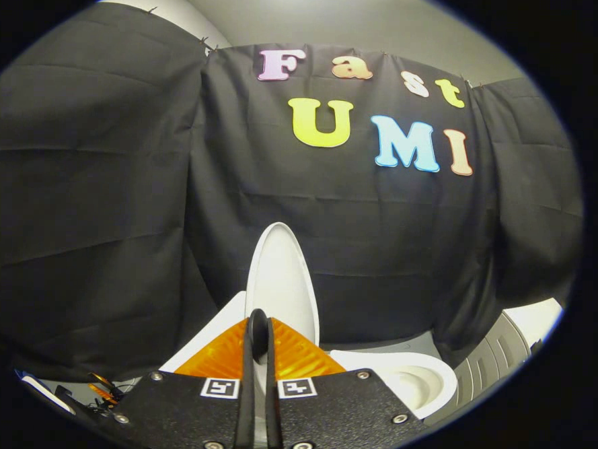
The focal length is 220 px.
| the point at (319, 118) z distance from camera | 1032 millimetres |
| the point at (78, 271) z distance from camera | 407 millimetres |
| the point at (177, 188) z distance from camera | 872 millimetres |
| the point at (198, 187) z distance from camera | 962 millimetres |
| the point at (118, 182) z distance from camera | 570 millimetres |
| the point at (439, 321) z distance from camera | 1123 millimetres |
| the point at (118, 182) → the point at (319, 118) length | 993 millimetres |
